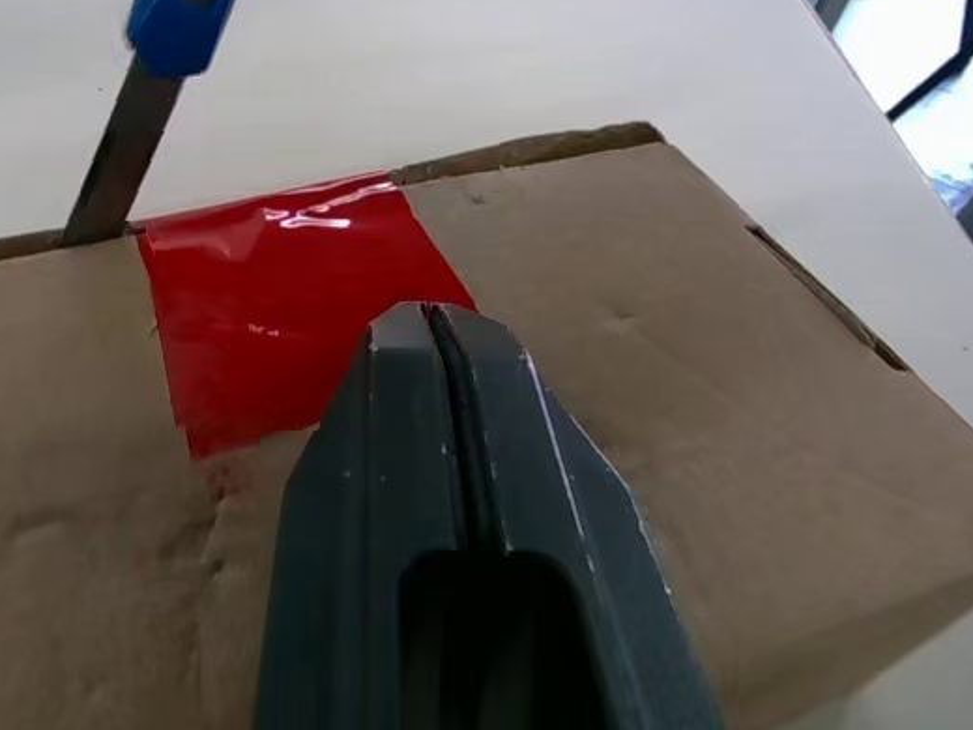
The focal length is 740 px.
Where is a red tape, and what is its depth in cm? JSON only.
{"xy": [270, 285], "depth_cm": 11.7}
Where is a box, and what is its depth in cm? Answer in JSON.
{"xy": [49, 569], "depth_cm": 8.3}
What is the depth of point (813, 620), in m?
0.08
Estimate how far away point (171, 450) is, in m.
0.10
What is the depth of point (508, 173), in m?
0.14
